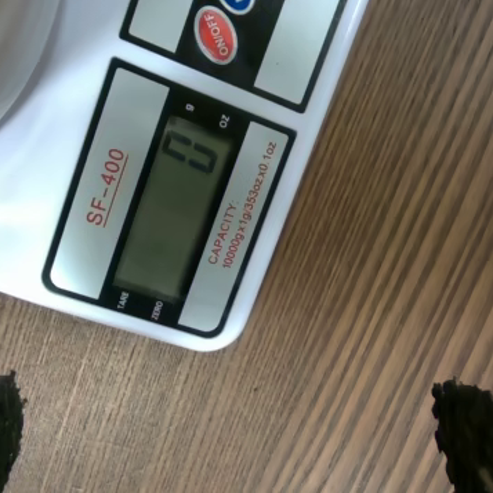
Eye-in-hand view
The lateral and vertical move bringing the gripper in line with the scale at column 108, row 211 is 1.5 inches left and 1.0 inches up.
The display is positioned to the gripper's left.
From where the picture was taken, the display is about 5.2 inches away.
